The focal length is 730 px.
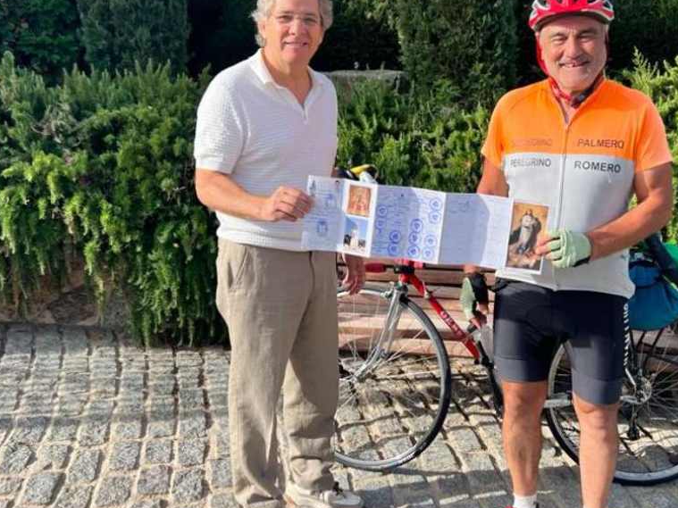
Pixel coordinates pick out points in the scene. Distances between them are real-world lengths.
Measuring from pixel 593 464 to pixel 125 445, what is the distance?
2.29 metres

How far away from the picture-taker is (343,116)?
5514mm

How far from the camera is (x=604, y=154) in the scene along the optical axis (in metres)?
2.41

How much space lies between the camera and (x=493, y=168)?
8.92 feet

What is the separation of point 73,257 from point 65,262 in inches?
2.4

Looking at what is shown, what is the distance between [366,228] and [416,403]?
1879mm

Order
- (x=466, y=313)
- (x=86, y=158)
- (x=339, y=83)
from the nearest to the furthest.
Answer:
(x=466, y=313), (x=86, y=158), (x=339, y=83)

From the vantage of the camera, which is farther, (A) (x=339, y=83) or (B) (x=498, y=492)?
(A) (x=339, y=83)

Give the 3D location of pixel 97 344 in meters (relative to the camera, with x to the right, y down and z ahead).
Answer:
(-1.62, 0.61, 5.14)

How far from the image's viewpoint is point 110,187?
4891 millimetres

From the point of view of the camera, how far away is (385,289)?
11.7 feet

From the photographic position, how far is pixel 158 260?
4.73 metres

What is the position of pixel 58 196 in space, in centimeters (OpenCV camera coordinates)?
(-175, -36, 479)

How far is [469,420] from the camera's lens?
12.9 feet

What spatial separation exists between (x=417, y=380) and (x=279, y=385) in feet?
5.49

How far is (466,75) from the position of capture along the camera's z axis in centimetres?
616

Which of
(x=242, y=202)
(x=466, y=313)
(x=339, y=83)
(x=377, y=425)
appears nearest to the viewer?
(x=242, y=202)

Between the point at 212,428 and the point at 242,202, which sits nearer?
the point at 242,202

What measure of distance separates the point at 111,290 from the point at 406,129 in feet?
7.74

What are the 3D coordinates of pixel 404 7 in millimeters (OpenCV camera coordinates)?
(564, -2120, 6223)

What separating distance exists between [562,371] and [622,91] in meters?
1.61

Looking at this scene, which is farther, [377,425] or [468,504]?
[377,425]

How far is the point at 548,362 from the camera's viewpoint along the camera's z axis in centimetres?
272
